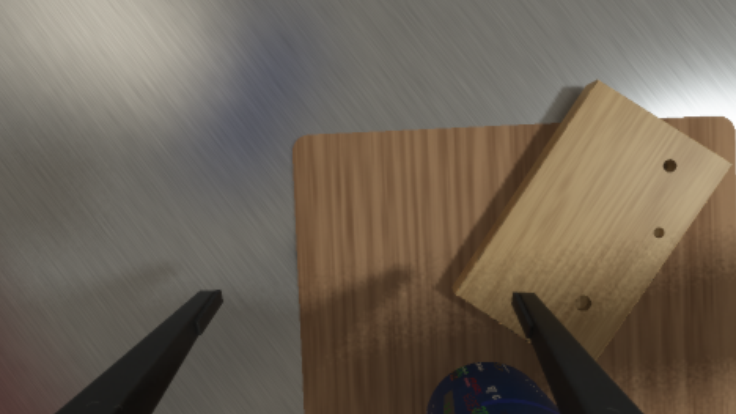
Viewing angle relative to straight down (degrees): 7
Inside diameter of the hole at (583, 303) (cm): 0.7
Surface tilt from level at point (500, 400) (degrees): 84
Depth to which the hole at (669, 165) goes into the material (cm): 0.6
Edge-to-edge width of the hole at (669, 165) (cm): 0.6
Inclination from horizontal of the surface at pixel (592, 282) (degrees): 0
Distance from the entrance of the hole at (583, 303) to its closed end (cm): 0.3
